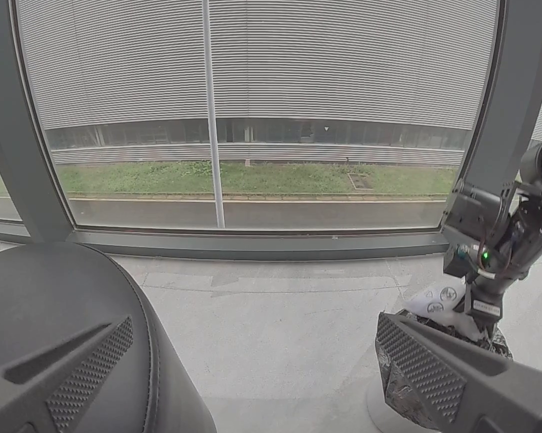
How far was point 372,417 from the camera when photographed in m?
0.474

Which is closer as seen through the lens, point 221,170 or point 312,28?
point 312,28

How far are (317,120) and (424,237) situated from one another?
23.22 inches

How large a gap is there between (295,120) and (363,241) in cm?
46.8

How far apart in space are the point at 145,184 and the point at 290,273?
535 millimetres

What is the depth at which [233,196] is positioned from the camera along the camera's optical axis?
793 mm

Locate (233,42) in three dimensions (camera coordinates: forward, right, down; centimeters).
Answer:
(53.3, -8.6, -41.6)

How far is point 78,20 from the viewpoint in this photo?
45.1 cm

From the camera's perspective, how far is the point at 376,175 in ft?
2.506

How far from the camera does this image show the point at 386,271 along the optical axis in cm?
80.6

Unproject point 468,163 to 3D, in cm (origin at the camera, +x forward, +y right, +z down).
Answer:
(71.9, 64.6, -15.7)

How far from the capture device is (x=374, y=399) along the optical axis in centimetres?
50.1

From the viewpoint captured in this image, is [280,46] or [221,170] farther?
[221,170]

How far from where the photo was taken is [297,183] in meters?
0.773

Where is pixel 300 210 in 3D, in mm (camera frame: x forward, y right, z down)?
(830, 96, -20)

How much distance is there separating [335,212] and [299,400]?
0.553 metres

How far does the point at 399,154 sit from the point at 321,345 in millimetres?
580

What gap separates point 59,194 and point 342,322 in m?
1.004

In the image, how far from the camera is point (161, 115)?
631 millimetres

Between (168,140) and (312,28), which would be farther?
(168,140)

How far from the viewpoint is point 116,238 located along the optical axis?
0.824m
